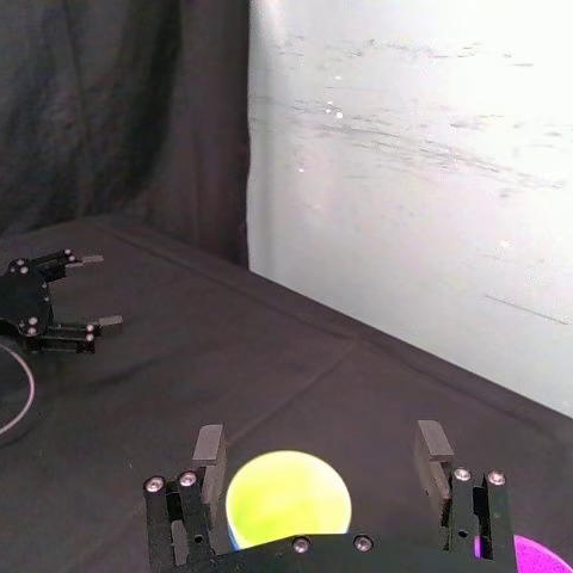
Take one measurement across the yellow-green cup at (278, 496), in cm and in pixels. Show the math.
Physical size ~ 6.3 cm
Endpoints: (226, 505), (345, 486)
Size in the image = sqrt((345 - 226)**2 + (505 - 486)**2) = 121 px
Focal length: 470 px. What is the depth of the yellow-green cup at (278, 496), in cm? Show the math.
Depth = focal length * physical size / size in the image = 470 * 6.3 / 121 = 24.5 cm
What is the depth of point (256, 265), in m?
1.09
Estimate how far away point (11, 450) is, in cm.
38.2
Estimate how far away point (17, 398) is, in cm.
43.5
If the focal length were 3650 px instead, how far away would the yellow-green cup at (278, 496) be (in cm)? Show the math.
Depth = focal length * physical size / size in the image = 3650 * 6.3 / 121 = 190.0 cm
